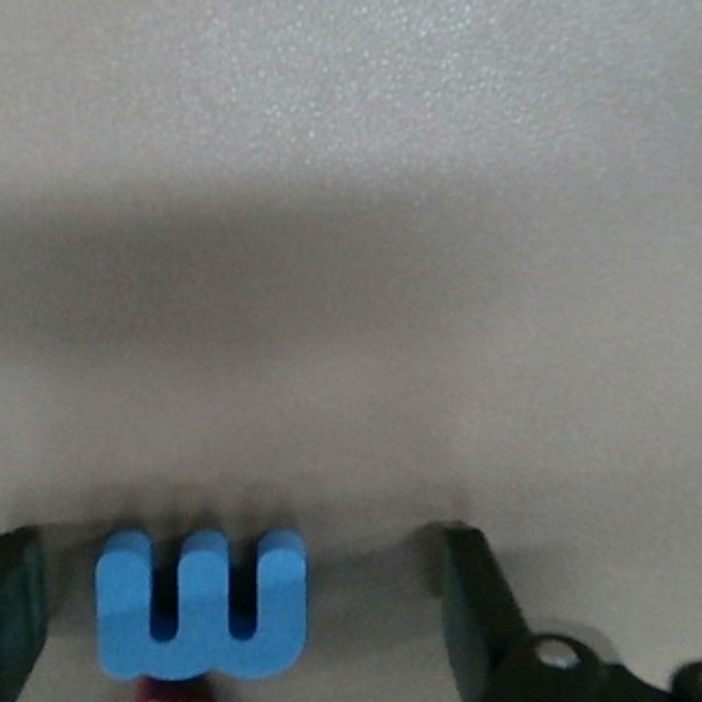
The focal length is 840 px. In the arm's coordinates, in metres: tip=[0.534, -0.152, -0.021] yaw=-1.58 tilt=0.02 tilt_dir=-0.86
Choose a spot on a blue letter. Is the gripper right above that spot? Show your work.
Blue letter: pixel (203, 604)
Where the gripper would land: (242, 556)
Gap right in the picture ~ -0.006 m
Gap up in the picture ~ 0.003 m
Picture right, in the arm's axes = (cos(yaw), sin(yaw)) = (cos(-1.58), sin(-1.58)) = (-0.009, -1.000)
Picture up, in the arm's axes = (-sin(yaw), cos(yaw)) = (1.000, -0.009)
Move = gap right * picture right + gap up * picture up = -0.006 * (-0.009, -1.000) + 0.003 * (1.000, -0.009) = (0.003, 0.006) m
Target = tip + move = (0.534, -0.152) + (0.003, 0.006) = (0.537, -0.146) m
Distance to move = sqrt(0.003**2 + 0.006**2) = 0.007 m
Lined up (within 0.02 m)? 0.007 < 0.02, so yes
